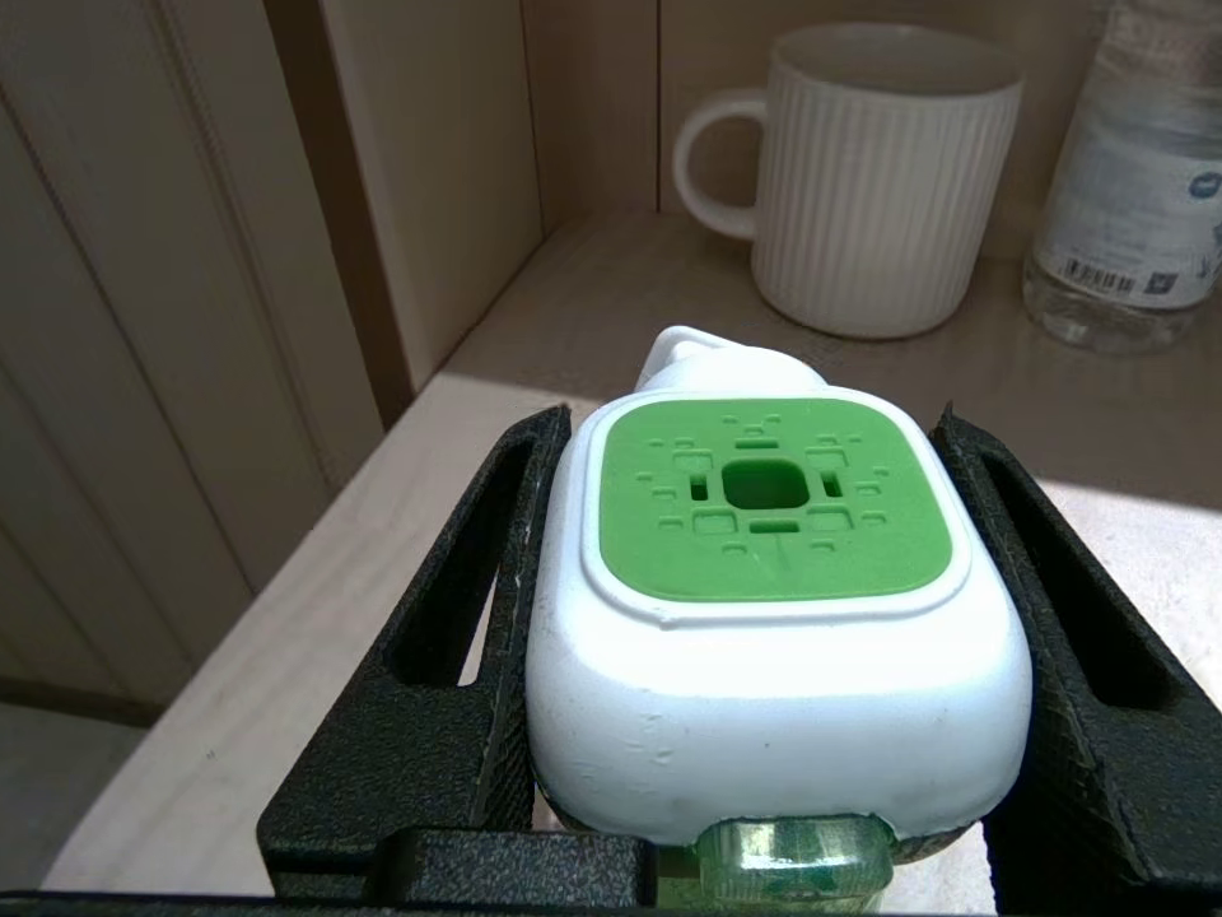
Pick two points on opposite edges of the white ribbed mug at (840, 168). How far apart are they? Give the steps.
Real size ≈ 11.5 cm
Edge pixels: (685, 123), (988, 211)
Apparent size = sqrt((988 - 685)^2 + (211 - 123)^2) = 316 px
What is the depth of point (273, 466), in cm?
62.3
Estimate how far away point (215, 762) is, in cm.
19.0
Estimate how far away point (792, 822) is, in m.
0.070
